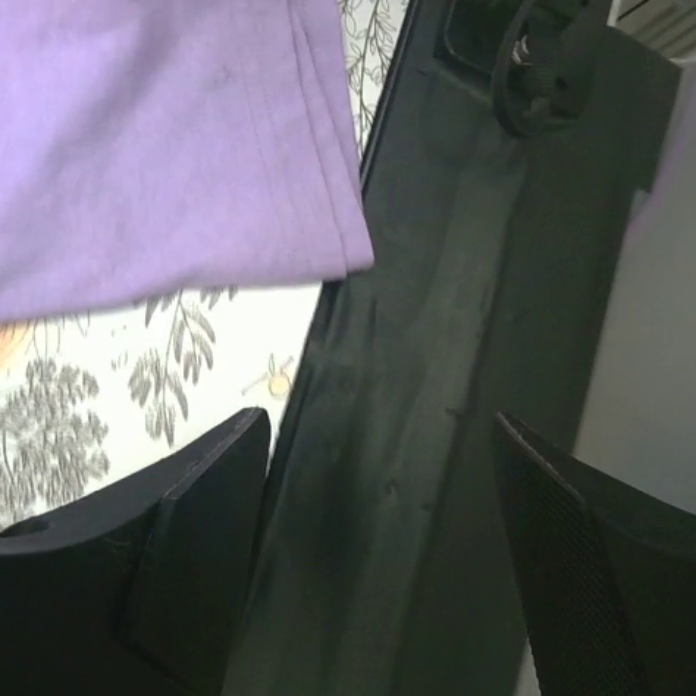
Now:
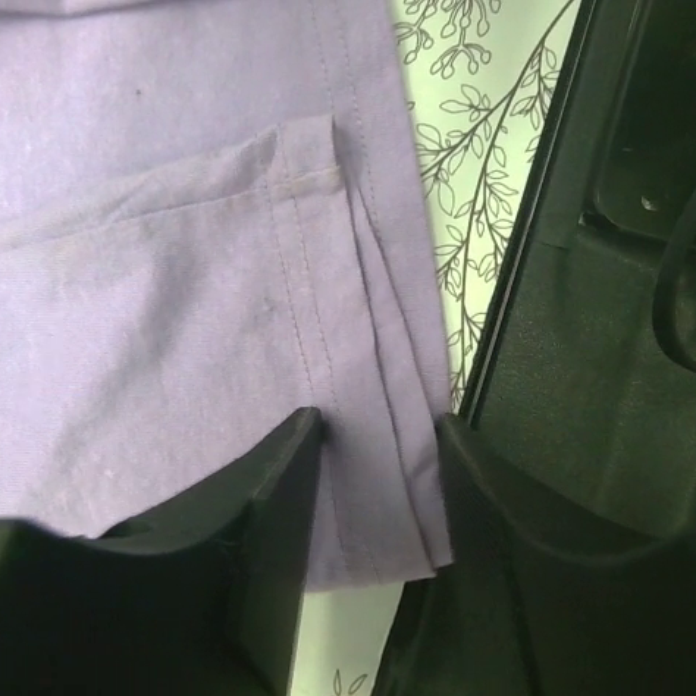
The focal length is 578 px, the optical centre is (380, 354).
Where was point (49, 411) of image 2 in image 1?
[33, 131]
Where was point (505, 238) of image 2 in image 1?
[388, 58]
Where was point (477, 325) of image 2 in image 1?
[370, 112]
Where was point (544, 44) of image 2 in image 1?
out of view
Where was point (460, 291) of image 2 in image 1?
[359, 88]
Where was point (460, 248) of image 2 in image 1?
[359, 60]
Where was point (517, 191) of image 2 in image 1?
[396, 28]
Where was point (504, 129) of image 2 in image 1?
out of view
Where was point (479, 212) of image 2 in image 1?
[371, 38]
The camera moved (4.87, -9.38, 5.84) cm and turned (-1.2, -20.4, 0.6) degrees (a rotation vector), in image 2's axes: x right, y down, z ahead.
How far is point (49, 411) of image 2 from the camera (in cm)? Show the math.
Same point in image 1: (33, 131)
Lens distortion: small
Corrected for the turn = (33, 131) rotated by (1.2, 20.4, -0.6) degrees = (269, 149)
Disparity in y = 149 - 411 = -262 px
Pixels from centre = 149 - 354 = -205 px
Depth = (focal length * move down - pixels from centre * move ahead) / disparity = (578 * (-9.38) - (-205) * 5.84) / (-262) = (-5421.64 - (-1197.2)) / (-262) = -4224.44 / (-262) = 16.1 cm
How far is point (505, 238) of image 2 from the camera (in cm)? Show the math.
Same point in image 1: (388, 58)
Lens distortion: small
Corrected for the turn = (388, 58) rotated by (1.2, 20.4, -0.6) degrees = (602, 19)
Disparity in y = 19 - 238 = -219 px
Pixels from centre = 19 - 354 = -335 px
Depth = (focal length * move down - pixels from centre * move ahead) / disparity = (578 * (-9.38) - (-335) * 5.84) / (-219) = (-5421.64 - (-1956.4)) / (-219) = -3465.24 / (-219) = 15.8 cm
